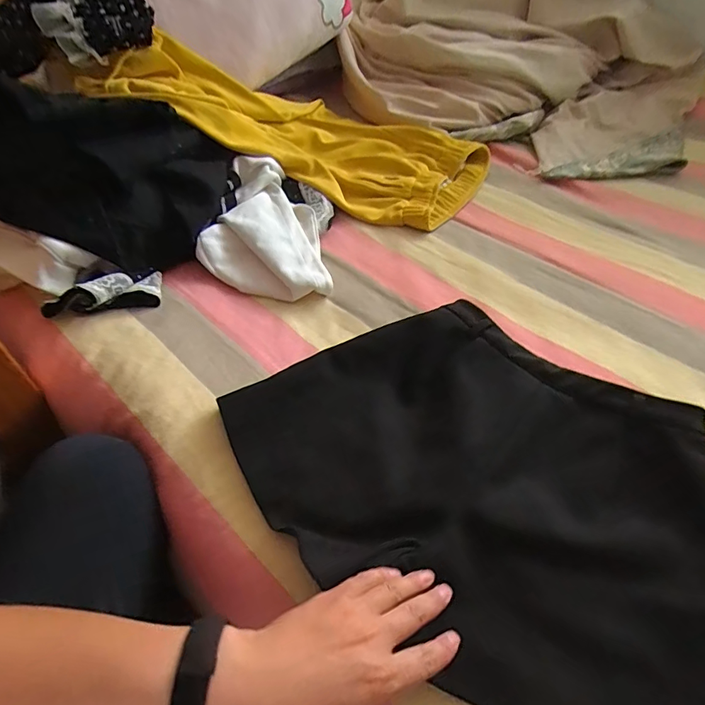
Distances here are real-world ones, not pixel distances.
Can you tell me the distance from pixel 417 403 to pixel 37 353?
1.653 feet

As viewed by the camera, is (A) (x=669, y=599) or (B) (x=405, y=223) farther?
(B) (x=405, y=223)

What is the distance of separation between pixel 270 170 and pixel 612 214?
61.2cm

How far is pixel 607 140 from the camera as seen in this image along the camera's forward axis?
3.216ft

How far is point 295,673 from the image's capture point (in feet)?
0.947

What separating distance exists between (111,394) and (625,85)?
4.054ft

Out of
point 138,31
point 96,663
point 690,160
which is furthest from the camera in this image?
point 690,160

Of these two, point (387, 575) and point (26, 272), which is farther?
point (26, 272)

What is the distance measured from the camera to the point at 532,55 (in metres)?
0.972

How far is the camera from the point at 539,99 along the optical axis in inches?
39.48

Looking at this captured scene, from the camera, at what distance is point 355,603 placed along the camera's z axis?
34.3 centimetres

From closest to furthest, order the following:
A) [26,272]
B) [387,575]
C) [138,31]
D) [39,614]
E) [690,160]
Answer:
[39,614]
[387,575]
[26,272]
[138,31]
[690,160]

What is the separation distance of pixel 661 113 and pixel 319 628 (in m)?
1.240

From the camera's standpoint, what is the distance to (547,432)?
0.513 meters

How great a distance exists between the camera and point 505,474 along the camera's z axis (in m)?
0.472

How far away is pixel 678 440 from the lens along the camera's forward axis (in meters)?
0.508

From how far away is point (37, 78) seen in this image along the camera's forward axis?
805mm

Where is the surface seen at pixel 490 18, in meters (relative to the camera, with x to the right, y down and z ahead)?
(0.307, -0.745, 1.031)

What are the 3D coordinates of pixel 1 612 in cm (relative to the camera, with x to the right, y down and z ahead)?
(-23.2, 17.2, 30.5)

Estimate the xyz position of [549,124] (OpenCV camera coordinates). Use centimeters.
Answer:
(41.9, -48.4, 98.3)

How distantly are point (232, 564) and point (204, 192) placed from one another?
0.544m

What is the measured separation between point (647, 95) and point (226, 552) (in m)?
1.254
